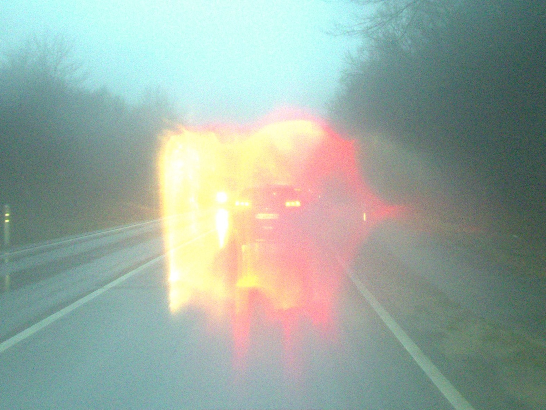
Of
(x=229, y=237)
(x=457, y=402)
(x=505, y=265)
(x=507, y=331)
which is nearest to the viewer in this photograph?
(x=457, y=402)

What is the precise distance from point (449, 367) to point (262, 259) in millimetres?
15194

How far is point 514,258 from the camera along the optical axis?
77.8 ft

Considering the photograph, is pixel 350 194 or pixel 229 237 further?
pixel 350 194

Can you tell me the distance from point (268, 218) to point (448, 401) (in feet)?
53.2

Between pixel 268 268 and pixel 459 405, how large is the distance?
54.0ft

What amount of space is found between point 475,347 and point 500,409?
3.39 m

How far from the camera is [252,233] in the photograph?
2469 cm

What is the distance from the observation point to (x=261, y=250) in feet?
81.1

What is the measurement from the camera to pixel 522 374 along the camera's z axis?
983 centimetres

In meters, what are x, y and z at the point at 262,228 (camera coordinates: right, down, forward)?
(-0.22, 0.48, 24.63)

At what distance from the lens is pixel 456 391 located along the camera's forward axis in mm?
8840

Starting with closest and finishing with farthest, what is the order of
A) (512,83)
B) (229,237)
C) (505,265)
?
(505,265) < (229,237) < (512,83)

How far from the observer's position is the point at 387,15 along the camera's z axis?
105ft

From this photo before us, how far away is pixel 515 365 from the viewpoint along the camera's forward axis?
405 inches

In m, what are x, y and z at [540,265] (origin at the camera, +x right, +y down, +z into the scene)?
(4.90, 1.10, 21.45)

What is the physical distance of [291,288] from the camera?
24635 millimetres

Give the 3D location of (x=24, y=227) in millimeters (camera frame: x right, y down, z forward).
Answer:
(-6462, 588, 30347)

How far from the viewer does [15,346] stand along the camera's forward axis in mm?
11096

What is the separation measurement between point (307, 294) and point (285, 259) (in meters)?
0.87

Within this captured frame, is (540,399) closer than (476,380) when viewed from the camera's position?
Yes

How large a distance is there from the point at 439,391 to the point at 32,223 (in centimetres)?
2266
